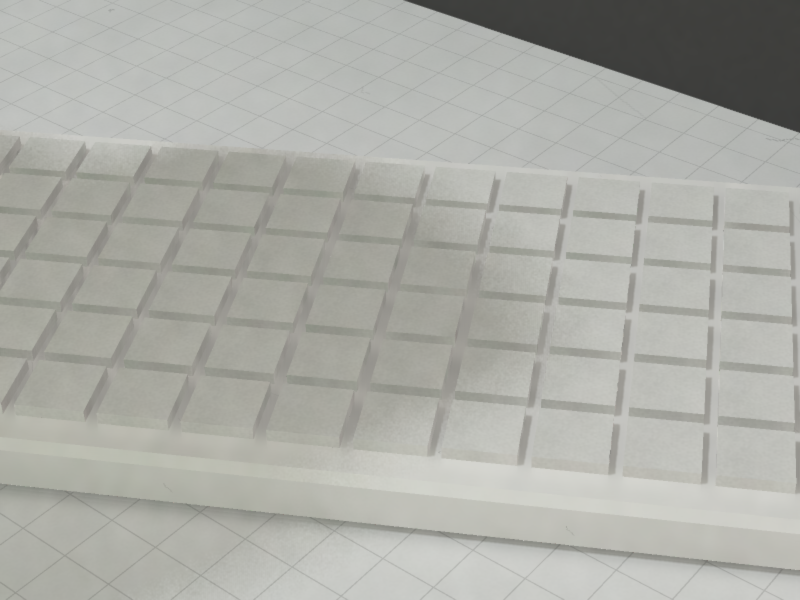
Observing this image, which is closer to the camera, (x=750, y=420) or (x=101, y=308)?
(x=750, y=420)

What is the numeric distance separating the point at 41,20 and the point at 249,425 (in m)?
0.248

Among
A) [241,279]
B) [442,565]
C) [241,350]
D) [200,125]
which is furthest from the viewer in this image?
[200,125]

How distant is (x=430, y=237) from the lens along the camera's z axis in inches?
15.93

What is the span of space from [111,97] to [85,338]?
0.482ft

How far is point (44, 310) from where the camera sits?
0.384 metres

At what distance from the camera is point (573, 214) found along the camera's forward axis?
1.358 feet

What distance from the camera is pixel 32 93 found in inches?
19.88

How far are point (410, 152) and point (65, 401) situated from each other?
15.2cm

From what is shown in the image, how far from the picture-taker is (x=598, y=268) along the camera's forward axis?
1.286 feet

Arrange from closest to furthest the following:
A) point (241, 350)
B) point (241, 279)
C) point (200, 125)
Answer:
1. point (241, 350)
2. point (241, 279)
3. point (200, 125)

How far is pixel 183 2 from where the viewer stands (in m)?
0.554

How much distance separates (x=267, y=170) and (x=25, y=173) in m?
0.066

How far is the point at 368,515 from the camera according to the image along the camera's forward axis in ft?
1.126

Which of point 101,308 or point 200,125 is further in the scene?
point 200,125

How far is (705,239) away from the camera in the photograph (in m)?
0.401

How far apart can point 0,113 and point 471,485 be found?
231 mm

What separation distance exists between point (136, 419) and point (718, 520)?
0.125 m

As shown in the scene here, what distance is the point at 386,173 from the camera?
16.91 inches

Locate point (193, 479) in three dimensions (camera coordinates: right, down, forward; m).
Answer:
(-0.044, 0.038, 0.346)

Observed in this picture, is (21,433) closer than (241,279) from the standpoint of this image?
Yes

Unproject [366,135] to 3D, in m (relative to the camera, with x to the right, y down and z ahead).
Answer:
(-0.010, -0.049, 0.479)

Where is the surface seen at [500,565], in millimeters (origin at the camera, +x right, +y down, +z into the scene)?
(21, 55, 336)
